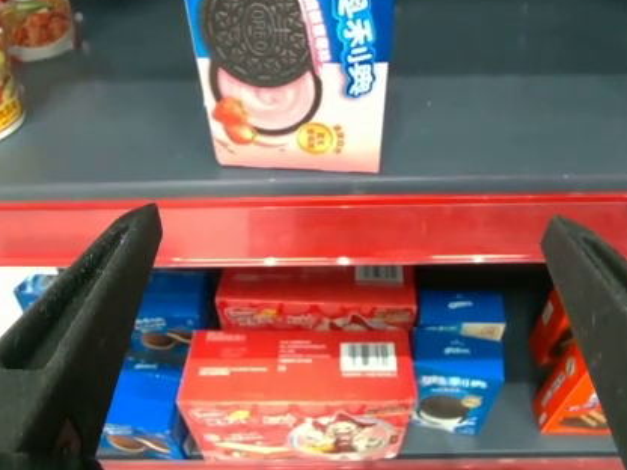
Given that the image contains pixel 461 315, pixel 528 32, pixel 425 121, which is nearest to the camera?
pixel 425 121

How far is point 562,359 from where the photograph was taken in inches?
20.94

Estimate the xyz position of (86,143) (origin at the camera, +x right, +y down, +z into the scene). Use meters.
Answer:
(-0.138, -0.055, 0.298)

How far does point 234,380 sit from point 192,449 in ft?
0.481

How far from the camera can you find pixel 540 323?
2.057ft

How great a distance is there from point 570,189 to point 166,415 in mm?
451

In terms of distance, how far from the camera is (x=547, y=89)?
0.348 m

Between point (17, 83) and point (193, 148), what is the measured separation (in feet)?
0.417

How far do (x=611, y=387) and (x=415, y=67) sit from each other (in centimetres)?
31.5

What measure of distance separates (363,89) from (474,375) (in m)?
0.365

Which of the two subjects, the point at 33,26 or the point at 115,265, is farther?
the point at 33,26

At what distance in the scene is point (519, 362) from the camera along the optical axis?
631mm

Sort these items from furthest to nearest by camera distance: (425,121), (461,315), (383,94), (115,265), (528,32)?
(461,315), (528,32), (425,121), (383,94), (115,265)

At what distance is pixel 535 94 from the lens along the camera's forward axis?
343 millimetres

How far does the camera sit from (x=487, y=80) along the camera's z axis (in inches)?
13.99

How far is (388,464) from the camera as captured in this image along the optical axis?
552 millimetres

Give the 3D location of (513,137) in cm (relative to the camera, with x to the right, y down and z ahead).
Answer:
(12.2, -6.0, 30.4)

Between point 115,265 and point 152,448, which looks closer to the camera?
point 115,265

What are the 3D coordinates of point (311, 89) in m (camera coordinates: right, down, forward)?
(-0.001, -0.069, 0.235)

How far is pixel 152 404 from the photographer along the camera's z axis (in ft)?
1.738

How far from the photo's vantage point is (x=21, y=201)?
10.60 inches

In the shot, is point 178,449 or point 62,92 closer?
point 62,92

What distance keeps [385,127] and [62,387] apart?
0.263 metres
